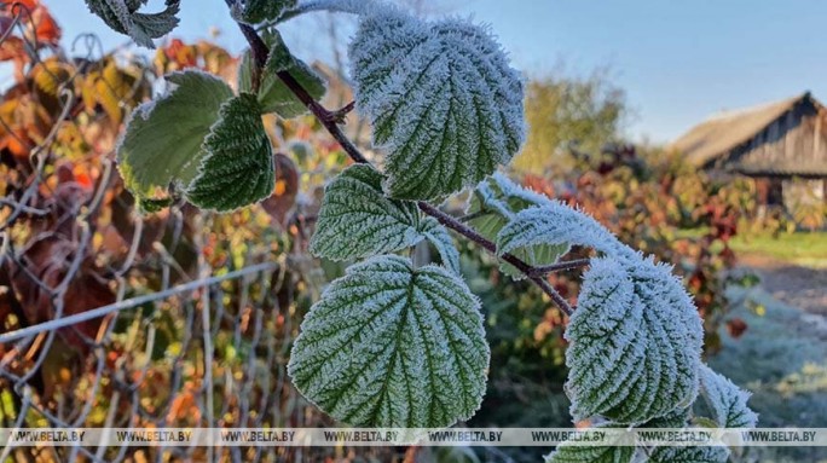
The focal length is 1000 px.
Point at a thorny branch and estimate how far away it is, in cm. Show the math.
Position in the image: (359, 157)
Edge pixels: (226, 0), (572, 312)
Apparent size = √((572 − 226)² + (312 − 0)²) = 466 px
Physical size ≈ 16.0 cm
Depth = focal length × physical size / apparent size = 1000 × 16.0 / 466 = 34.3 cm
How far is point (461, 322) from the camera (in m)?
0.32
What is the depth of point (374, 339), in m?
0.30
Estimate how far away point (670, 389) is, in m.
0.31
